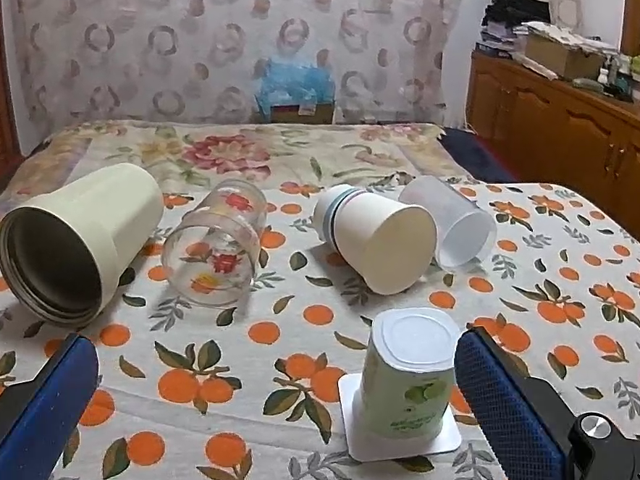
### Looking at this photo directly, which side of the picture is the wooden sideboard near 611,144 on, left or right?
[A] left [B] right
B

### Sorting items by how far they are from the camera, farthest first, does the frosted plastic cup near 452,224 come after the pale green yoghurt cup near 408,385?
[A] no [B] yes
A

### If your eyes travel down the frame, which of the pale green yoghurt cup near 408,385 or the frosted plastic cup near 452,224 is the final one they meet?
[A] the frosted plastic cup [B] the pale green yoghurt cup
B

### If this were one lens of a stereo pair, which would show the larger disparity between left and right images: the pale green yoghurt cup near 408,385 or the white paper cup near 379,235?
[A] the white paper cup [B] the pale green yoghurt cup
B

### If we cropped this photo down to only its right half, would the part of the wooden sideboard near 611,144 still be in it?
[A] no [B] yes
B

